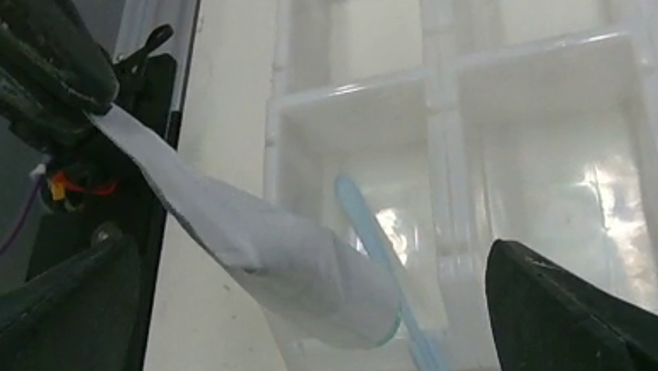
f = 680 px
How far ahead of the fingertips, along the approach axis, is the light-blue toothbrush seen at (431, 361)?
~0.079 m
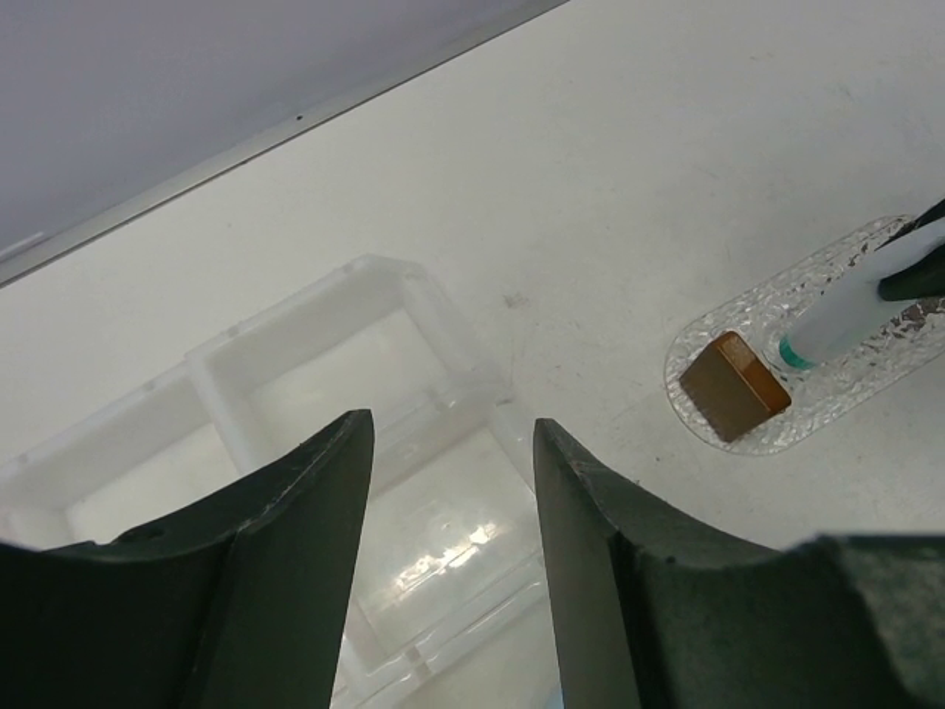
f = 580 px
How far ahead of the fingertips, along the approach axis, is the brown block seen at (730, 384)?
~0.148 m
